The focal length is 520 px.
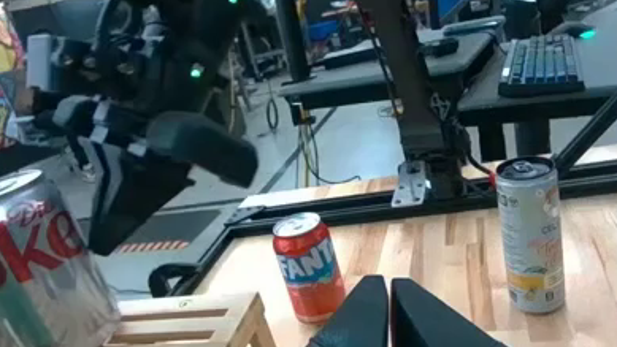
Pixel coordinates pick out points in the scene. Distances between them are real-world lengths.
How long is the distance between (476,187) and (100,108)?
590 millimetres

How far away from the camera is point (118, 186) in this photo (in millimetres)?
341

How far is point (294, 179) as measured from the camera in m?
3.597

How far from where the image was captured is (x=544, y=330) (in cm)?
48.4

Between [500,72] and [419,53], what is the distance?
0.592 metres

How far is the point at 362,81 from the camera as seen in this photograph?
3.767 feet

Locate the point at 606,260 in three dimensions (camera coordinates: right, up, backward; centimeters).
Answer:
(34.1, -9.9, -55.9)

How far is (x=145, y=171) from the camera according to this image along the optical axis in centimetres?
34.5

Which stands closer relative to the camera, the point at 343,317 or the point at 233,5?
the point at 343,317

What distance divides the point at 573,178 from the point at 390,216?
10.83 inches

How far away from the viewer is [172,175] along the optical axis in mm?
353

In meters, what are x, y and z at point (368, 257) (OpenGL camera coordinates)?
(0.084, -0.117, -0.704)

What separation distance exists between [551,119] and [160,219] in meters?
2.914

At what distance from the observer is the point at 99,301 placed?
0.365m

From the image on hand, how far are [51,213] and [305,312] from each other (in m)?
0.325

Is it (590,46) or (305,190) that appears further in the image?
(590,46)

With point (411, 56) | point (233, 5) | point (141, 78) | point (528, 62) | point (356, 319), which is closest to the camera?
point (356, 319)

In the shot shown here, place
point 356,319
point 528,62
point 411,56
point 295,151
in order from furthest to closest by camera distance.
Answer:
point 295,151 → point 528,62 → point 411,56 → point 356,319

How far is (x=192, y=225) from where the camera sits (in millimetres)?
3215

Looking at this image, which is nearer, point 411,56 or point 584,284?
point 584,284

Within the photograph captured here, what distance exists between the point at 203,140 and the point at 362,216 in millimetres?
544

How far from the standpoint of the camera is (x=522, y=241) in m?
0.483

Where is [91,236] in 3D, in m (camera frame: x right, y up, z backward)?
(-0.145, -0.043, -0.351)
